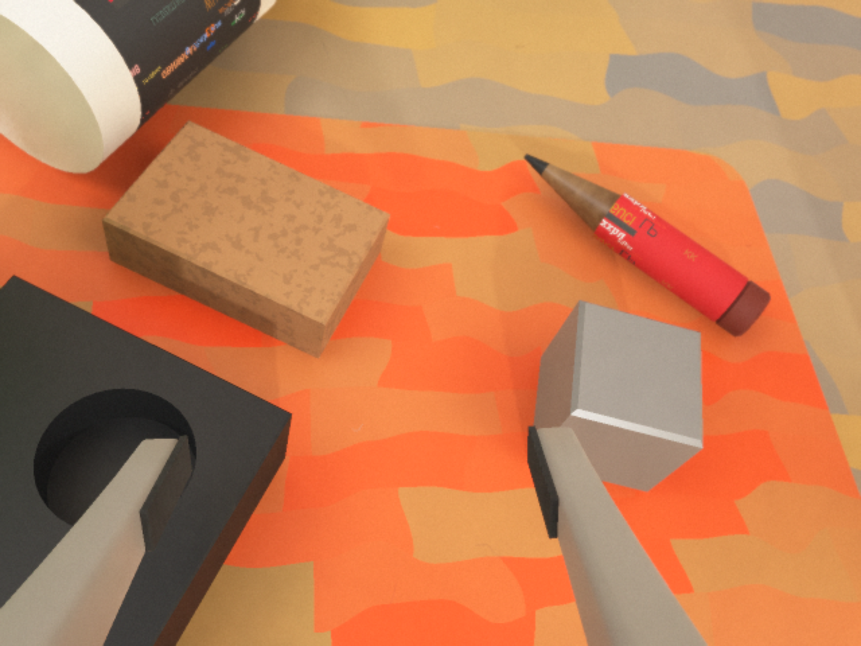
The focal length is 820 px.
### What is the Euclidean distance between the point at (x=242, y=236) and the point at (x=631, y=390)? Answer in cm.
10.3

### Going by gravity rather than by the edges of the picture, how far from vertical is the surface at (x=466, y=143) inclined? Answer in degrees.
90

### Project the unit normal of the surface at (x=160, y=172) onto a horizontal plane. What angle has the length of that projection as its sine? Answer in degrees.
0

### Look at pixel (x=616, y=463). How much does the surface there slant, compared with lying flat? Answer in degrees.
90

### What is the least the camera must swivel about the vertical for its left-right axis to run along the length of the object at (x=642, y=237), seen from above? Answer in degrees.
37

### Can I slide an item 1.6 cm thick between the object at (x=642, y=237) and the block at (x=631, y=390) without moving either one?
Yes

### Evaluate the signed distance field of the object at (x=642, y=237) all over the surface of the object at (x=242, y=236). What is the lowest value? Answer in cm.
5.8

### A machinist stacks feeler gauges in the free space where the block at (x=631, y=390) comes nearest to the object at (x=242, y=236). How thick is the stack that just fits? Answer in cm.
5.4

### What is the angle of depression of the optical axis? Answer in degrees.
57

